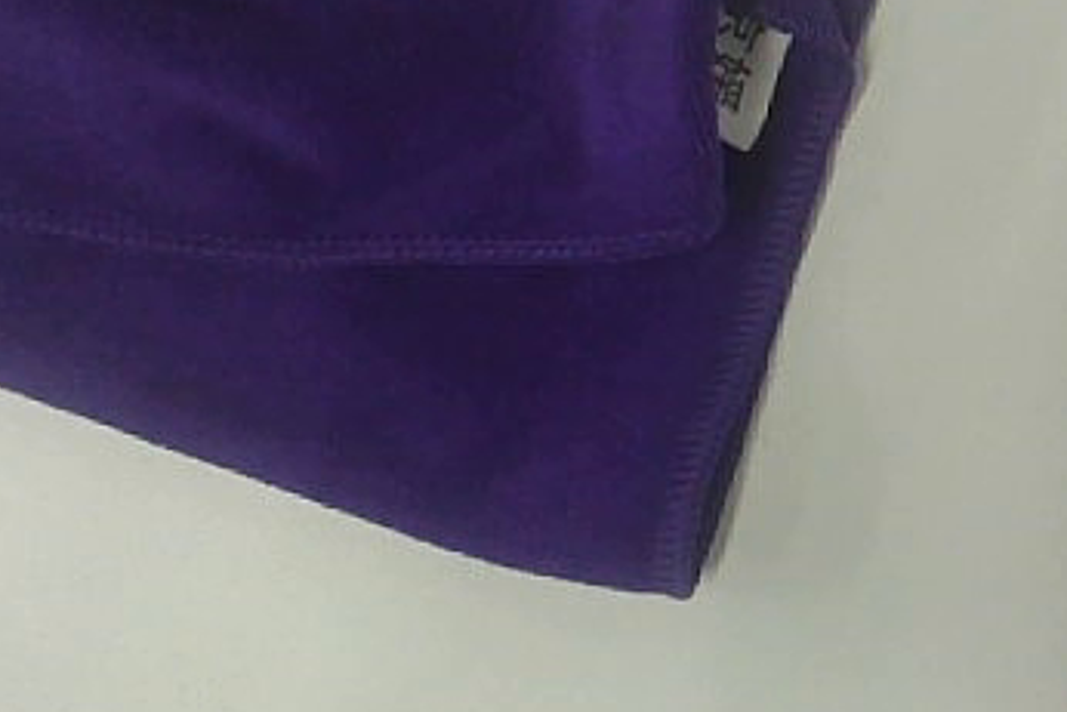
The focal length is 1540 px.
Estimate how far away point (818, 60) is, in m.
0.286
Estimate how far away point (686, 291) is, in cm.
29.1
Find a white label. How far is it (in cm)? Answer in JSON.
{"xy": [741, 69], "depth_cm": 28.8}
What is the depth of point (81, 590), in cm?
31.0
